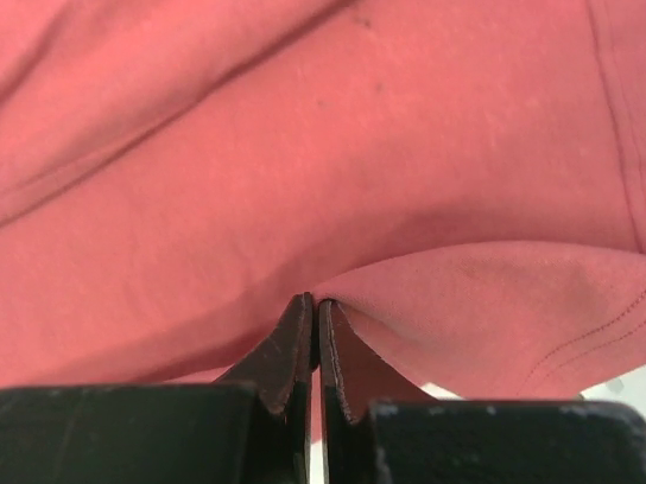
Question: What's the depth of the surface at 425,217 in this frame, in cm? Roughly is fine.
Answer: It's 19cm away.

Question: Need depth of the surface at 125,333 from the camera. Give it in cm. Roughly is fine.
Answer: Depth: 21cm.

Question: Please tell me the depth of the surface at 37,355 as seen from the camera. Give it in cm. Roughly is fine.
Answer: Roughly 21cm.

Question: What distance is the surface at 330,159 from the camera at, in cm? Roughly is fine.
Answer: Roughly 19cm from the viewpoint.

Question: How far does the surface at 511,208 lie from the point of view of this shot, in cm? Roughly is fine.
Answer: It's 19cm away.

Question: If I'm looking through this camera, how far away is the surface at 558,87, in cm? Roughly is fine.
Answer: 19cm, roughly.

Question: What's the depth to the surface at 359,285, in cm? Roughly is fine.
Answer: I'd say 15cm.

